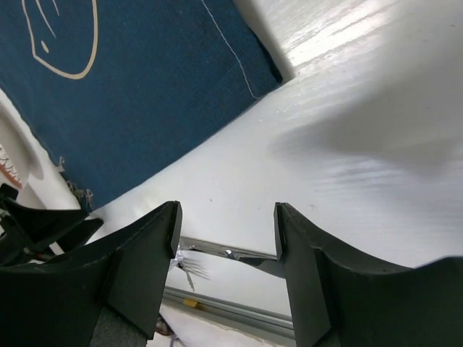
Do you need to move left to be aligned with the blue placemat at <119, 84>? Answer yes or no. Yes
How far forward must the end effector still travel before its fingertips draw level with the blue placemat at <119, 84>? About 0.133 meters
